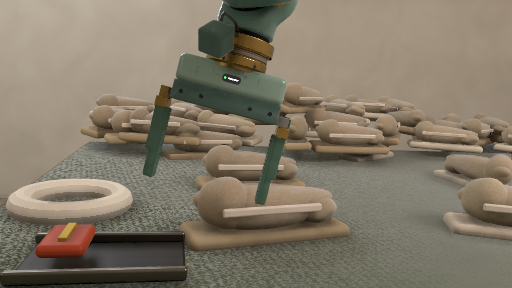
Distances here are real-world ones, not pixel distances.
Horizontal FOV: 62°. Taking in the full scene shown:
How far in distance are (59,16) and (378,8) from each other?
219.0 centimetres

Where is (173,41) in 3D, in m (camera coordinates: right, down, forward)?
(-0.557, -0.692, 2.905)

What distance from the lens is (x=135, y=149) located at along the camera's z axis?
1534 mm

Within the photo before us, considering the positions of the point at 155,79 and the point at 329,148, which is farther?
the point at 155,79

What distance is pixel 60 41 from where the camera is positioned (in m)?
2.78

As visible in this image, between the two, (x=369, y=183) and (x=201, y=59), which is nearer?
(x=201, y=59)

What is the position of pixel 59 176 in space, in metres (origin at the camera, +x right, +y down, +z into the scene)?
(-0.489, 0.081, 1.072)

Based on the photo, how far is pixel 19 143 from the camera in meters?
2.82

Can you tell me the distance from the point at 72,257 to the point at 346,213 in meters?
0.55

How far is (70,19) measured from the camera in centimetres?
276.8

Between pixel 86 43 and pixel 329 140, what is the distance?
200.8 centimetres

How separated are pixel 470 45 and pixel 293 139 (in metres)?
2.50

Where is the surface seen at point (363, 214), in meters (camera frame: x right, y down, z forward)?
(0.223, 0.146, 0.894)

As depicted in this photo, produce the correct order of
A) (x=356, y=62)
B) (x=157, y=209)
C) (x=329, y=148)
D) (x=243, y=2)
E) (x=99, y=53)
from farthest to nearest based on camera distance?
(x=356, y=62) → (x=99, y=53) → (x=329, y=148) → (x=157, y=209) → (x=243, y=2)

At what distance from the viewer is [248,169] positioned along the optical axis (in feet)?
3.36

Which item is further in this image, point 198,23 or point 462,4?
point 462,4

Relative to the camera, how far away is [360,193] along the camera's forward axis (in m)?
1.07

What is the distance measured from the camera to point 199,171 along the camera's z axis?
1.23 m

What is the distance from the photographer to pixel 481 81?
337.5 centimetres

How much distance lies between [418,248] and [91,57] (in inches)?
102.82

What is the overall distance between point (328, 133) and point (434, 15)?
2267mm

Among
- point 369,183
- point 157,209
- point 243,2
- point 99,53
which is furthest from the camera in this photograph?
point 99,53

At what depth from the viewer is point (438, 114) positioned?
334.8 cm
